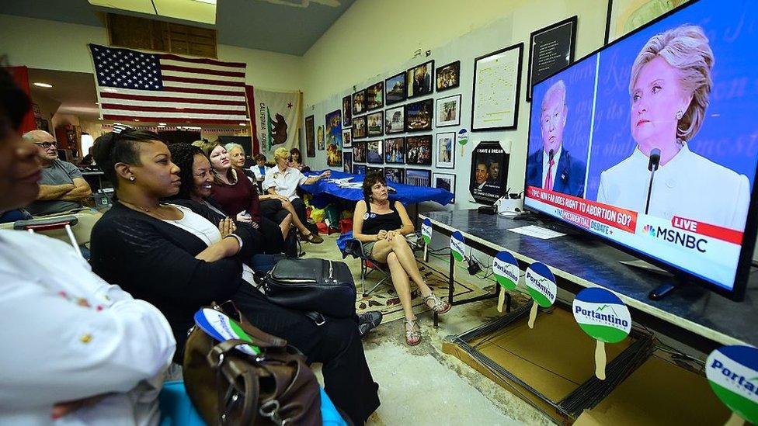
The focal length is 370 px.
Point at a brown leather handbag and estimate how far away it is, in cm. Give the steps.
Position in the image: (250, 379)
Opposite edges: (185, 355), (320, 405)
Apparent size = sqrt((320 - 185)^2 + (405 - 355)^2) = 144 px
Physical size ≈ 34.5 cm
Depth = focal length * physical size / apparent size = 370 * 34.5 / 144 = 88.6 cm
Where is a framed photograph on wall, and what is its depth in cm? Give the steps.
Position in the image: (497, 89)
Opposite edges: (489, 129), (505, 47)
Apparent size = sqrt((505 - 489)^2 + (129 - 47)^2) = 84 px
Physical size ≈ 58.5 cm
Depth = focal length * physical size / apparent size = 370 * 58.5 / 84 = 257.7 cm
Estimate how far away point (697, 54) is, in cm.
106.9
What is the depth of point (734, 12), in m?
0.97
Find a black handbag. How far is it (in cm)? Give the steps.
Position in the image: (312, 286)
Opposite edges: (264, 278), (355, 294)
Apparent size = sqrt((355 - 264)^2 + (294 - 278)^2) = 92 px
Physical size ≈ 33.9 cm
Depth = focal length * physical size / apparent size = 370 * 33.9 / 92 = 136.3 cm
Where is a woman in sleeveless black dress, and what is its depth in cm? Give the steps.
Position in the image: (393, 248)
Opposite edges: (365, 178), (419, 340)
Apparent size = sqrt((419 - 365)^2 + (340 - 178)^2) = 171 px
Physical size ≈ 114.5 cm
Depth = focal length * physical size / apparent size = 370 * 114.5 / 171 = 247.7 cm
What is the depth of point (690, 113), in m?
1.08
